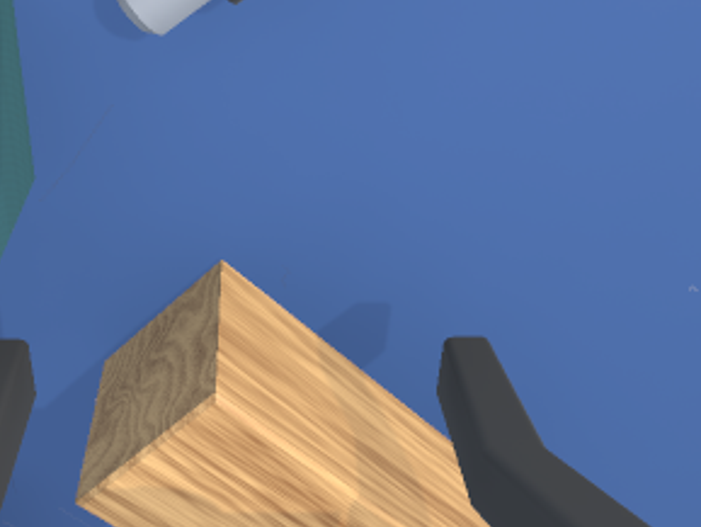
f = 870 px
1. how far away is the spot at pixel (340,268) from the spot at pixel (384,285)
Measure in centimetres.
1.0 cm
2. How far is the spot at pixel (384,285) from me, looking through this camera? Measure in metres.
0.176 m
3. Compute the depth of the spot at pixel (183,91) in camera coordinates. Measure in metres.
0.148 m
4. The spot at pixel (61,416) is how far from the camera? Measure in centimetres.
18.7 cm
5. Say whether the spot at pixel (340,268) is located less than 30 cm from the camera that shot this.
Yes
